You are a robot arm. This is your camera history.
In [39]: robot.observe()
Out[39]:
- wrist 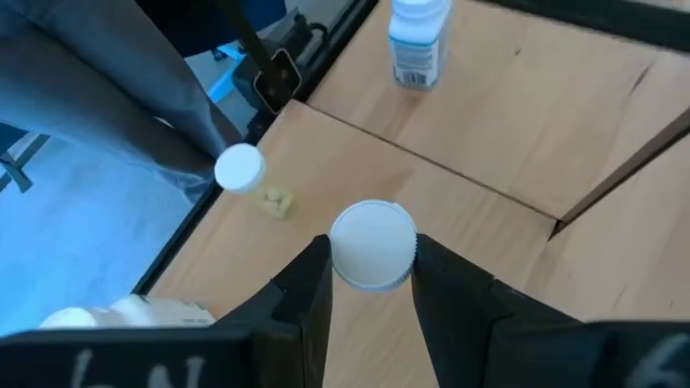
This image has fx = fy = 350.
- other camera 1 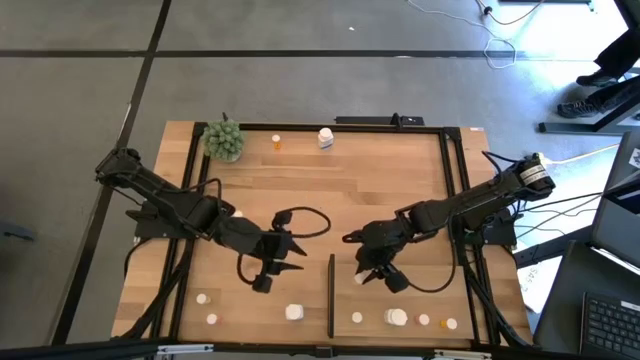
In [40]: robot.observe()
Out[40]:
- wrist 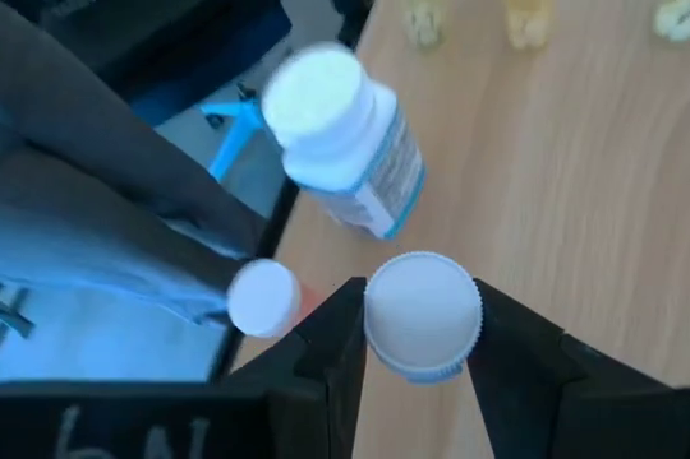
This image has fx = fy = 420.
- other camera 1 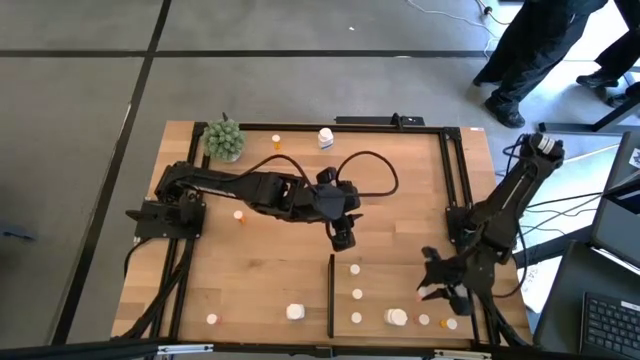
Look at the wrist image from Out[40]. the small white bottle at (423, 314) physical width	24 millimeters.
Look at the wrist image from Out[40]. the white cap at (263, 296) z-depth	138 millimeters.
